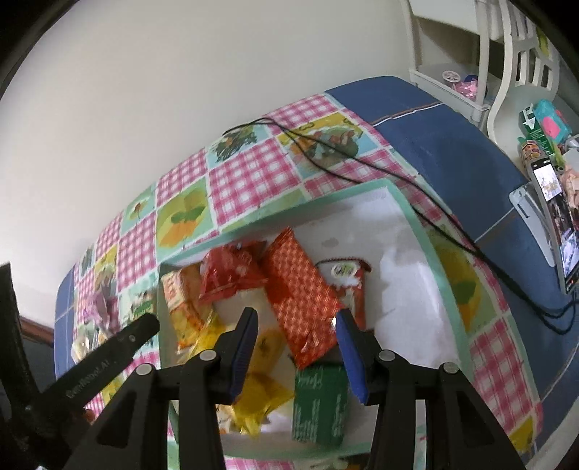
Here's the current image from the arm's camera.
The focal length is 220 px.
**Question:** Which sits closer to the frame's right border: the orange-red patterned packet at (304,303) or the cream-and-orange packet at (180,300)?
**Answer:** the orange-red patterned packet

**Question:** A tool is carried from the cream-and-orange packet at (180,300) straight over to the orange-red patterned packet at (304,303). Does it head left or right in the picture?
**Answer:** right

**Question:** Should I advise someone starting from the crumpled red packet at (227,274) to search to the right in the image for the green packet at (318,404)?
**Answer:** yes

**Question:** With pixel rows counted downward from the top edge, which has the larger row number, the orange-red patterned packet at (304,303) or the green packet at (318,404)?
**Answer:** the green packet

